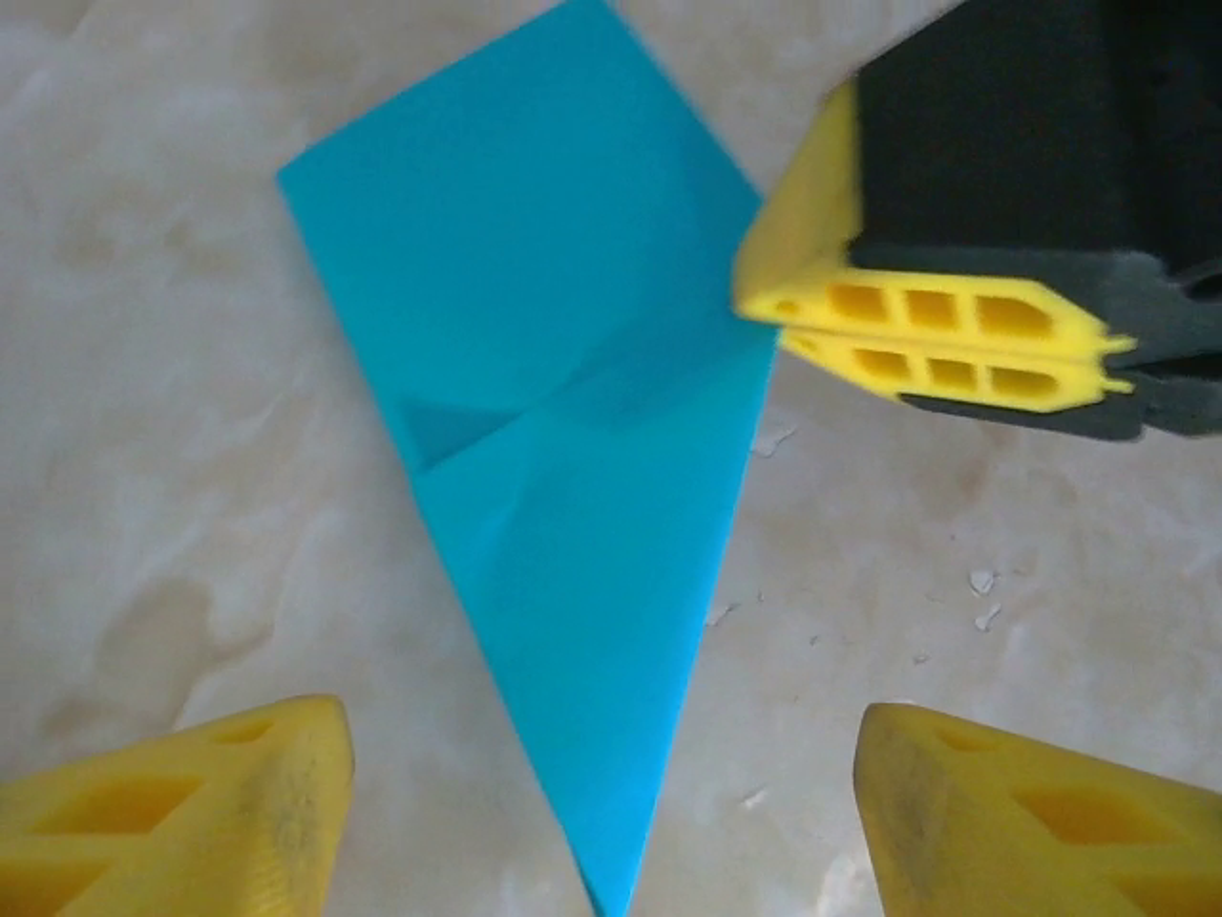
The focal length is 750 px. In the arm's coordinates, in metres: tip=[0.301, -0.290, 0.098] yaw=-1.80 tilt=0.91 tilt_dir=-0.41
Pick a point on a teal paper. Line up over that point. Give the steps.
Teal paper: at (524, 230)
Where the gripper would land: (549, 757)
Offset right in the image ≈ -0.010 m
Offset up in the image ≈ 0.110 m
Image right, in the arm's axes = (cos(yaw), sin(yaw)) = (cos(-1.80), sin(-1.80)) = (-0.227, -0.974)
Image up, in the arm's axes = (-sin(yaw), cos(yaw)) = (0.974, -0.227)
Move = offset right · image right + offset up · image up = -0.010 · (-0.227, -0.974) + 0.110 · (0.974, -0.227) = (0.109, -0.015) m
Goal = tip + move = (0.301, -0.290) + (0.109, -0.015) = (0.410, -0.305) m
Distance to move = √(0.109² + (-0.015)²) = 0.110 m
Lined up before moving (within 0.02 m)? 0.110 ≥ 0.02, so no
